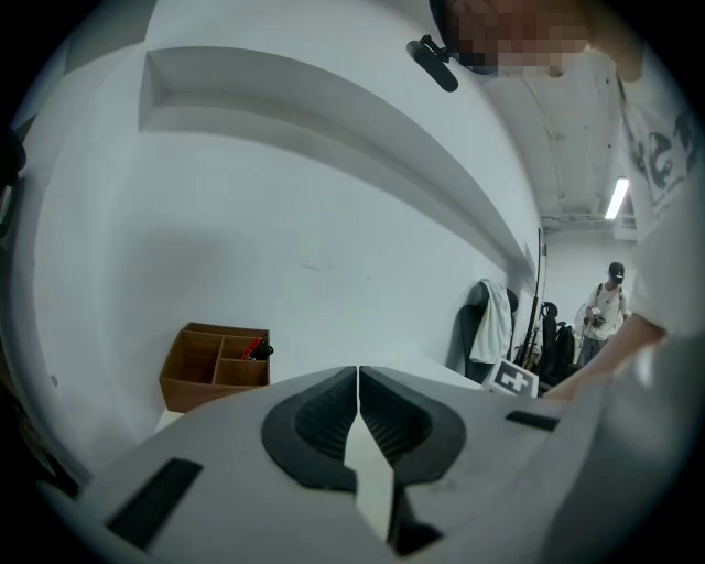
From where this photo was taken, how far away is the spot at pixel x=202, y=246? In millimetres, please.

288 millimetres

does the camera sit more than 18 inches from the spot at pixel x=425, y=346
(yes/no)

yes

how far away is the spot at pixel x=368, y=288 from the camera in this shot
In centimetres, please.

49.8 centimetres

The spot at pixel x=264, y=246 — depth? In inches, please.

14.0 inches

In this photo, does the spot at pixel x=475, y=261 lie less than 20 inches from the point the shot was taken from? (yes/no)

no

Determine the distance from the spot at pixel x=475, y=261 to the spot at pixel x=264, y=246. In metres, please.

1.032 metres

